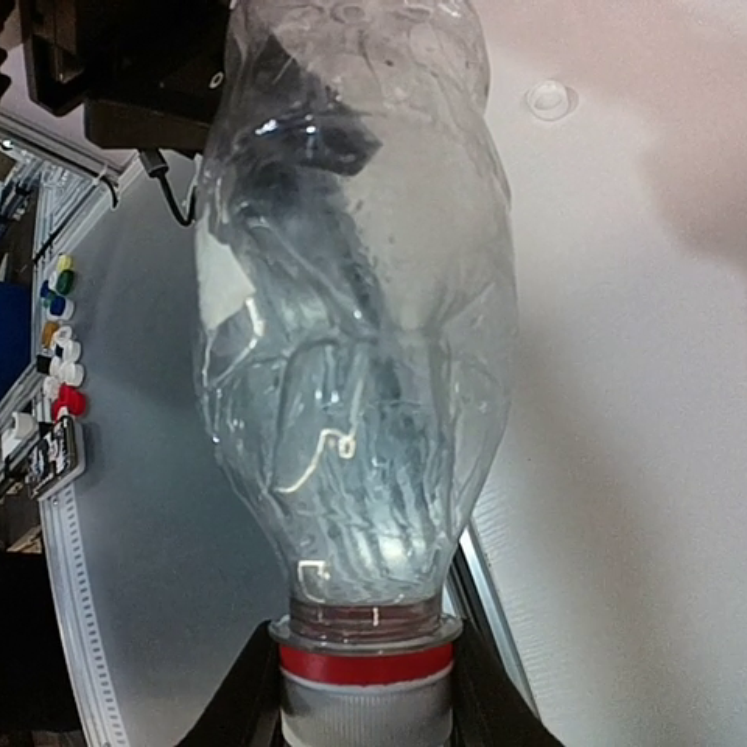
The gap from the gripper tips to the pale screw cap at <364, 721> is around 26 mm.
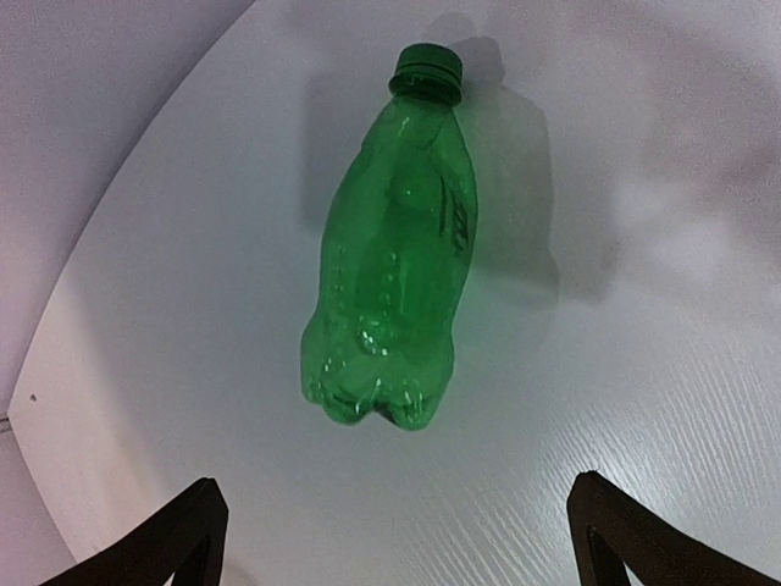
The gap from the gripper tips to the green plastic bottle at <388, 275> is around 78 mm.
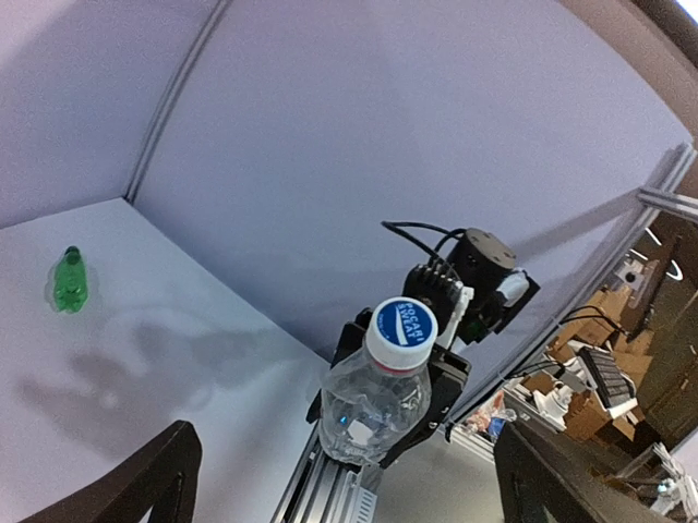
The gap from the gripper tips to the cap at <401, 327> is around 67 mm.
